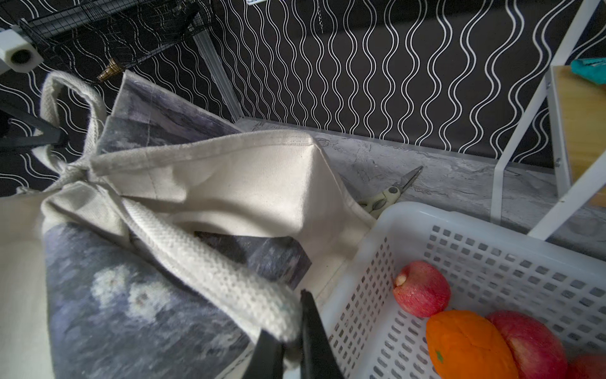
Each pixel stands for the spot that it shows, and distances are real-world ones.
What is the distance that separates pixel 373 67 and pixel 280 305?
0.489 m

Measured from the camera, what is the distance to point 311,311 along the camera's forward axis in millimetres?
80

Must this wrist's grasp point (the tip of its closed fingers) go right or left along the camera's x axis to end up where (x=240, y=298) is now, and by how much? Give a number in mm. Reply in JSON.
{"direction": "left", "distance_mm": 18}

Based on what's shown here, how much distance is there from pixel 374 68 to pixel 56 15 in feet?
2.215

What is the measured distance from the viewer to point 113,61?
43.5cm

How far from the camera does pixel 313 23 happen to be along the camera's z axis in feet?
1.517

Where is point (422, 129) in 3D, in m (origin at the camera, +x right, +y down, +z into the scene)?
(0.281, -0.111, 0.458)

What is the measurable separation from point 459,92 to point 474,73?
1.31 inches

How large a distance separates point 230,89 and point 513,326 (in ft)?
2.825

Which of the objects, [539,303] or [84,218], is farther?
[539,303]

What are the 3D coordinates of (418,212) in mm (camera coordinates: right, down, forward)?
(144, 30, 242)

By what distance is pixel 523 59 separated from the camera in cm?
30.9

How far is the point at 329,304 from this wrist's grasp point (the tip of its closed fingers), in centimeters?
13.2

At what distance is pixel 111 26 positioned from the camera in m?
0.521

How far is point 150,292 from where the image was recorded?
0.132m

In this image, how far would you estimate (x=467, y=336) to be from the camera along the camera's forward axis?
0.190 m

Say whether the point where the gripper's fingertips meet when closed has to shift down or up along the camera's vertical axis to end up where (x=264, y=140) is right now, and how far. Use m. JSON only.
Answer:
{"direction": "up", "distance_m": 0.089}

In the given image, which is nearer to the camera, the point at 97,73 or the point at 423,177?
the point at 423,177

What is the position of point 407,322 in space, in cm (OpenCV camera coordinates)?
(14.1, 15.9, 25.9)

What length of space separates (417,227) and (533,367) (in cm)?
13.2

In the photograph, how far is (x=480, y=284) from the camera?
23.4cm

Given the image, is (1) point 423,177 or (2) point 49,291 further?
(1) point 423,177

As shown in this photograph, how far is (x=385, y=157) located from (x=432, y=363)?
337mm

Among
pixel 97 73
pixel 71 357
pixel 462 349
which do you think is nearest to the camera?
pixel 71 357

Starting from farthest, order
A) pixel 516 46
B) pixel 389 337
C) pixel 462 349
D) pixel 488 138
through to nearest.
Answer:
pixel 488 138 > pixel 516 46 > pixel 389 337 > pixel 462 349

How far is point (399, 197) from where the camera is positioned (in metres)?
0.384

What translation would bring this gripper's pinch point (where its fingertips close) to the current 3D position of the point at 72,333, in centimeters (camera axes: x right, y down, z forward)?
(-13.1, 3.3, 3.2)
